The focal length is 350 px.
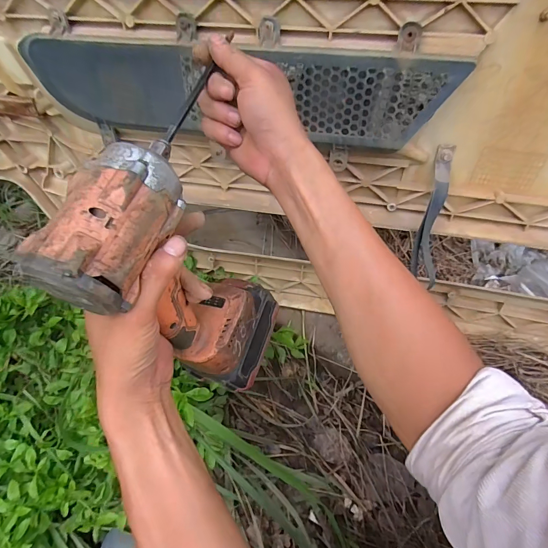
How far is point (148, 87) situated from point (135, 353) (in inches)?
14.65

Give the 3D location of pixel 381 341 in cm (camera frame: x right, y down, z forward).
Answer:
(8.1, 5.2, 26.2)

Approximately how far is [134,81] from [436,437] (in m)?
0.51

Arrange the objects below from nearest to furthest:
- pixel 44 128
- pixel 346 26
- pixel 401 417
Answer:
pixel 401 417 → pixel 346 26 → pixel 44 128

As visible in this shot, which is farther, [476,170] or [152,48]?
[476,170]

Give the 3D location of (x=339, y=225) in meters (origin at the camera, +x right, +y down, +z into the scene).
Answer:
(0.052, -0.039, 0.277)

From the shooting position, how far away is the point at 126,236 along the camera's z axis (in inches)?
8.42

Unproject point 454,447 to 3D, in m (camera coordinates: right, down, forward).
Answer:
(0.115, 0.111, 0.221)

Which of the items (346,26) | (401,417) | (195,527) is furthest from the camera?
(346,26)

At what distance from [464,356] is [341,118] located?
0.31 m

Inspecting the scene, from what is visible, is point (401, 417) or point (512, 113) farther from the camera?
point (512, 113)

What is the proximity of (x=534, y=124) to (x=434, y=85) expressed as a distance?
14.1 centimetres

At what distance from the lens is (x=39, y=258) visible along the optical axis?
0.19m

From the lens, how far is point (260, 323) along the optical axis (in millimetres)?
384

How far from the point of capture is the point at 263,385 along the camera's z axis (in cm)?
65.4

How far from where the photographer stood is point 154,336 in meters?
0.25

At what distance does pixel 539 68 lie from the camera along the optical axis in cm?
37.3

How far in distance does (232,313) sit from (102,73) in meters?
0.37

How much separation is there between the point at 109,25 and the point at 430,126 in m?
0.43

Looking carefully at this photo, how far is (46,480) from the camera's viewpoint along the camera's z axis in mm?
442

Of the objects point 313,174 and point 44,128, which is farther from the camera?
point 44,128

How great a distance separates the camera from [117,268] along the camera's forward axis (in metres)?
0.21

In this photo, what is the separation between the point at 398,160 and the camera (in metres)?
0.47
